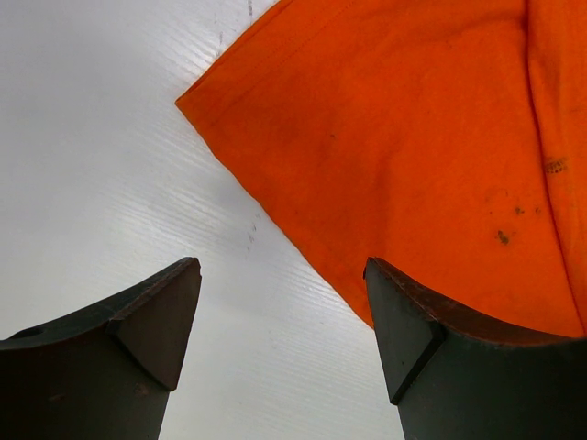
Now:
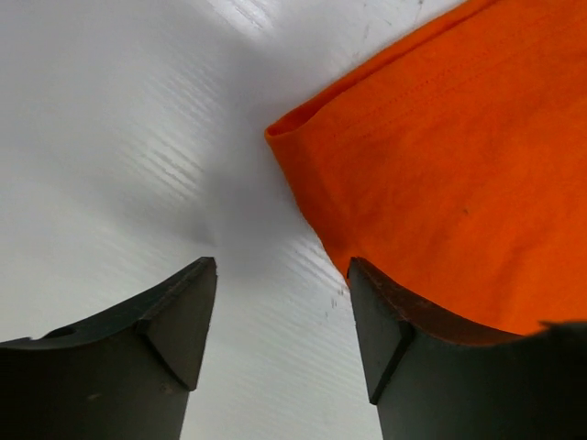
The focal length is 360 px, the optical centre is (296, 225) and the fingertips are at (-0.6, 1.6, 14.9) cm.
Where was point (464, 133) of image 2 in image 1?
[313, 79]
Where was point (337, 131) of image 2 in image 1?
[223, 93]
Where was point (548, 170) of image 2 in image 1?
[383, 96]
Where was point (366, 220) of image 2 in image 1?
[263, 155]
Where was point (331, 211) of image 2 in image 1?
[237, 153]
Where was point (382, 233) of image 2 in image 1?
[278, 163]
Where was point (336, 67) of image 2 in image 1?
[209, 57]
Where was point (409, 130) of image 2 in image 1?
[274, 84]
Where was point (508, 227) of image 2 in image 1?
[370, 143]
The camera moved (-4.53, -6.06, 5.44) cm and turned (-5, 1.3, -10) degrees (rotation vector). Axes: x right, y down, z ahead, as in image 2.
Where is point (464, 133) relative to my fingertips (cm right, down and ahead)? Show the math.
In image 1: (313, 79)
Lens distortion: small
Corrected for the turn = (313, 79) rotated by (5, -1.3, 10) degrees = (334, 46)
Disparity in x = 334 - 464 = -130 px
Pixels from centre = 334 - 296 = 38 px
Depth = (focal length * move right - pixels from centre * move ahead) / disparity = (360 * (-4.53) - 38 * 5.44) / (-130) = (-1630.8 - 206.72) / (-130) = -1837.52 / (-130) = 14.1 cm
Right of the camera = (x - centre x) * depth / focal length = (464 - 296) * 14.1 / 360 = 6.6 cm
Down from the camera = (y - centre y) * depth / focal length = (133 - 225) * 14.1 / 360 = -3.6 cm
Offset = (right, down, depth) - fingertips = (6.6, -3.6, 14.1) - (-0.6, 1.6, 14.9) = (7.2, -5.2, -0.8) cm
Would the fingertips close on that exact spot? no
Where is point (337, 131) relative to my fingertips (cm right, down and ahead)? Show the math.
In image 1: (223, 93)
Lens distortion: small
Corrected for the turn = (223, 93) rotated by (5, -1.3, 10) degrees = (239, 44)
Disparity in x = 239 - 337 = -98 px
Pixels from centre = 239 - 296 = -57 px
Depth = (focal length * move right - pixels from centre * move ahead) / disparity = (360 * (-4.53) - (-57) * 5.44) / (-98) = (-1630.8 - (-310.08)) / (-98) = -1320.72 / (-98) = 13.5 cm
Right of the camera = (x - centre x) * depth / focal length = (337 - 296) * 13.5 / 360 = 1.5 cm
Down from the camera = (y - centre y) * depth / focal length = (131 - 225) * 13.5 / 360 = -3.5 cm
Offset = (right, down, depth) - fingertips = (1.5, -3.5, 13.5) - (-0.6, 1.6, 14.9) = (2.1, -5.1, -1.4) cm
Would the fingertips close on that exact spot? no
